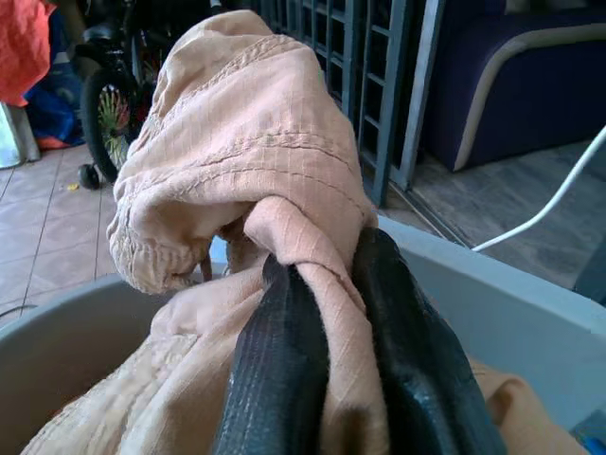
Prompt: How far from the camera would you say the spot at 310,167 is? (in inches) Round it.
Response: around 3 inches

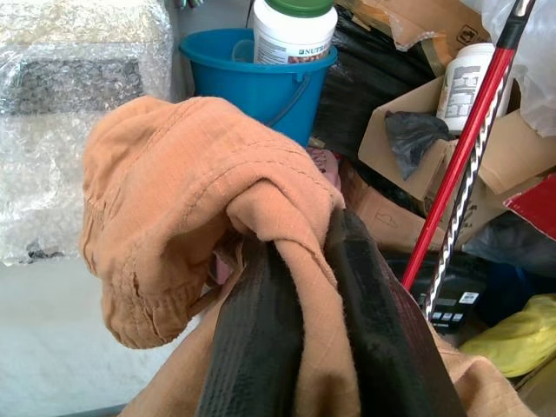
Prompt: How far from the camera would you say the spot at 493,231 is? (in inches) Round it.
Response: around 31 inches

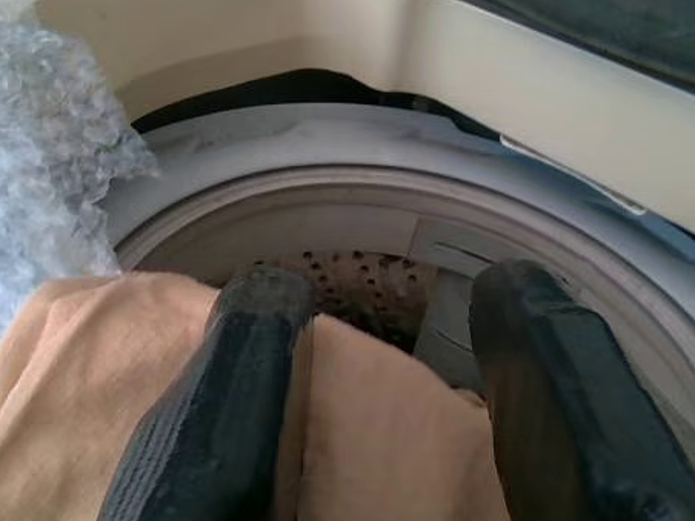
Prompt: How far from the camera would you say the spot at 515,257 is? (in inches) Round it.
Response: around 18 inches

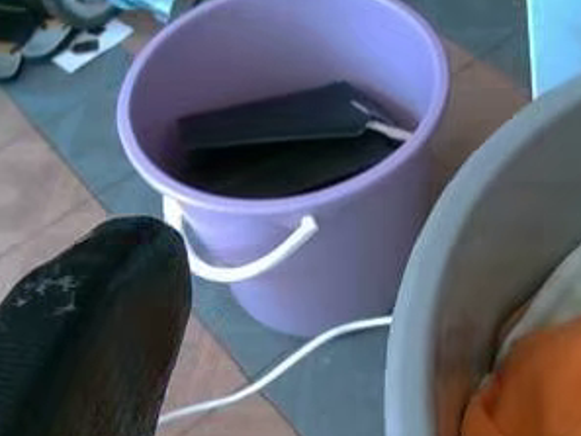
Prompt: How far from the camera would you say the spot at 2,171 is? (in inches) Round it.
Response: around 45 inches

